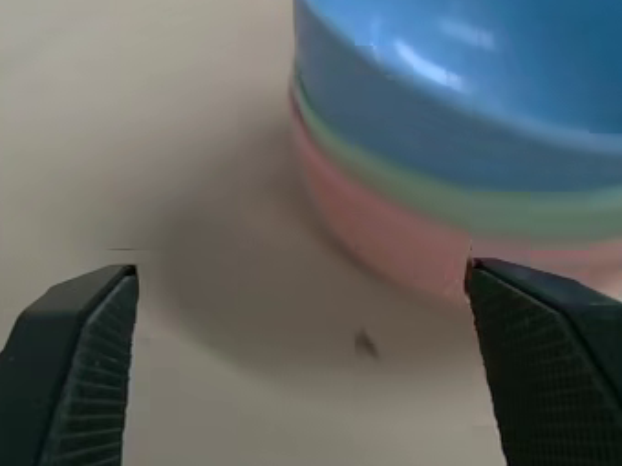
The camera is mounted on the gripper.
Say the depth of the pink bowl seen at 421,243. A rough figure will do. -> 21 centimeters
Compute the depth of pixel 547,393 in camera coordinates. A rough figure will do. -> 8 centimeters
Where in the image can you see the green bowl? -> 513,205
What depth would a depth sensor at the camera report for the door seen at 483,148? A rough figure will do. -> not visible
